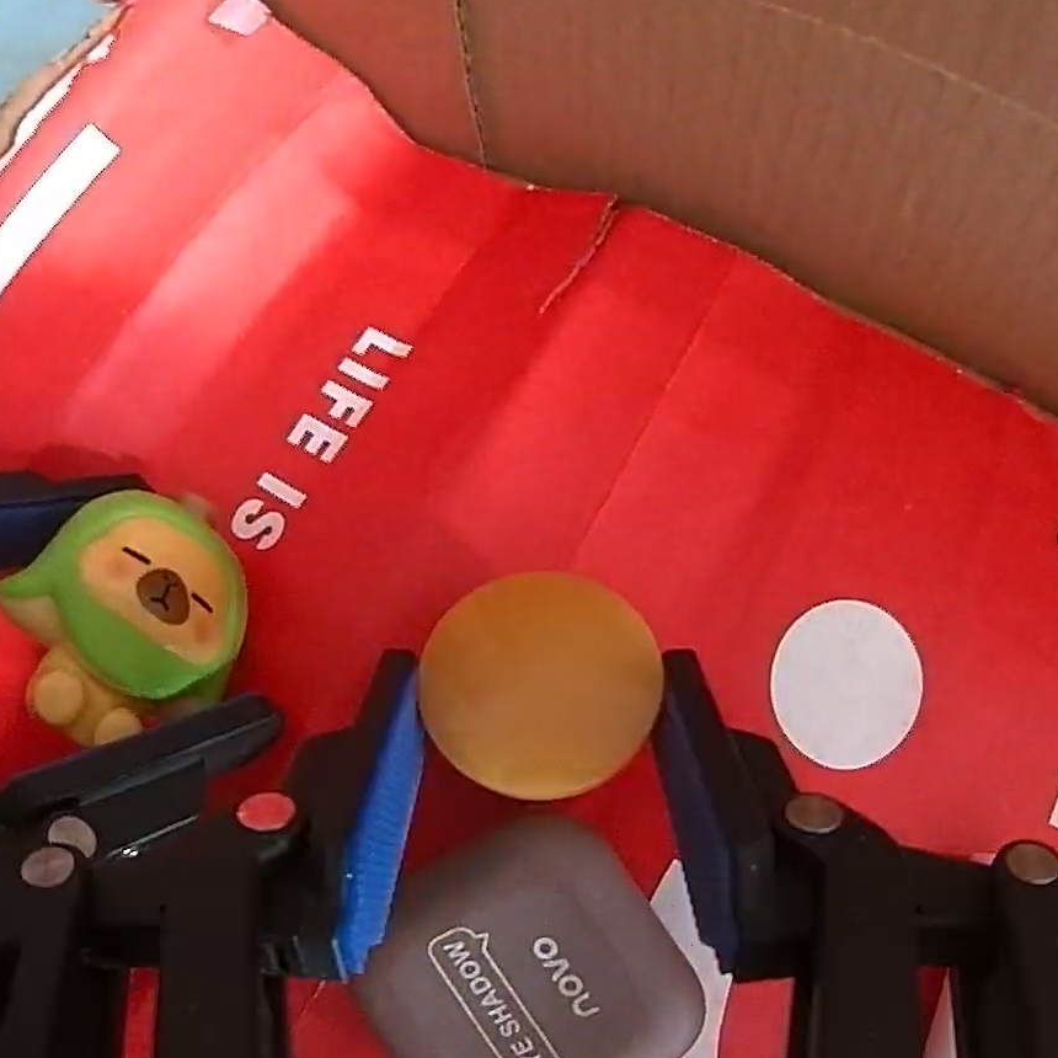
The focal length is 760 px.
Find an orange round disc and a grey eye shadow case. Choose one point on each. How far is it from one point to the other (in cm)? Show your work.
Orange round disc: pixel (540, 684), depth ~ 11.0 cm
Grey eye shadow case: pixel (534, 982), depth ~ 9.2 cm
Gap across the image ~ 4.2 cm
Depth gap = 11.0 - 9.2 = 1.8 cm
Total distance = sqrt(gap across the image**2 + depth gap**2) = sqrt(4.2**2 + 1.8**2) = 4.6 cm
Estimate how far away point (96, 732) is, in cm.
10.3
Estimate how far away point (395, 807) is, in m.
0.092
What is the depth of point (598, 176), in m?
0.166
